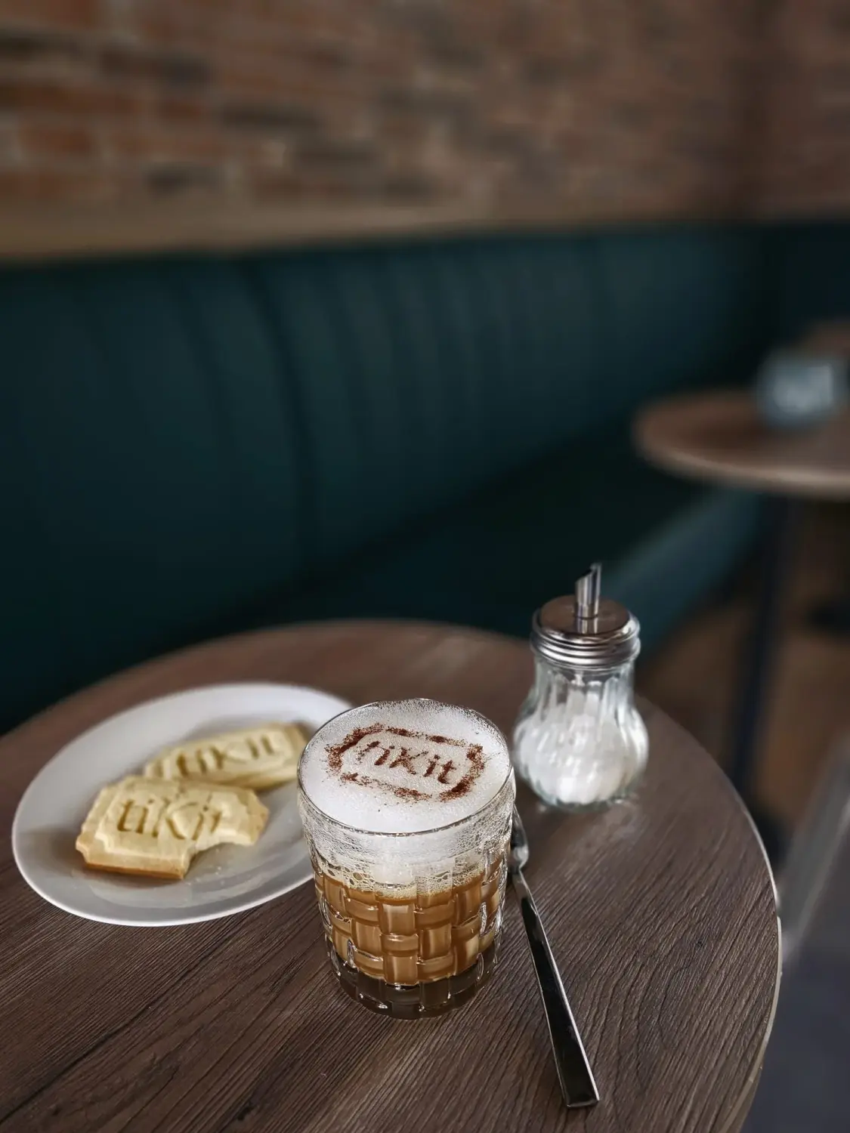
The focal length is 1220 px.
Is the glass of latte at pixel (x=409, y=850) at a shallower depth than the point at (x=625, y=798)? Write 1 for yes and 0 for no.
1
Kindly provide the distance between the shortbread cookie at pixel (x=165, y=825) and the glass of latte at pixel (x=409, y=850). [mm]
131 mm
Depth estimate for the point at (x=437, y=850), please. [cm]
43.7 cm
